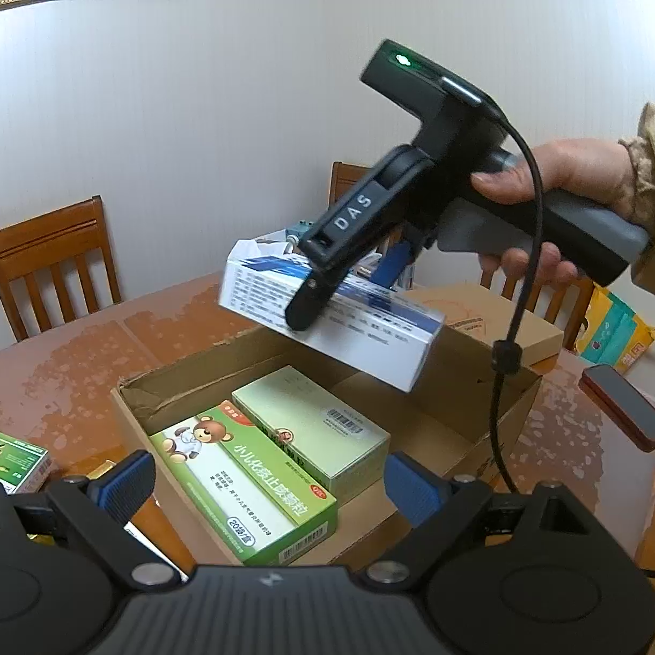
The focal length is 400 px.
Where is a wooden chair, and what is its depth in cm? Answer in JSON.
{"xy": [52, 263], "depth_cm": 99.4}
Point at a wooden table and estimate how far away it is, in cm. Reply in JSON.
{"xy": [71, 354], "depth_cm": 54.8}
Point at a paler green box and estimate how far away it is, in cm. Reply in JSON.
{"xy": [313, 424], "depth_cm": 32.7}
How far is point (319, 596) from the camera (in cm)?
5.4
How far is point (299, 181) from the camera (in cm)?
141.7
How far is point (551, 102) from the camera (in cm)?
70.6
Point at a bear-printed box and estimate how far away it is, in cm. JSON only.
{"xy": [254, 483], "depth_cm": 28.5}
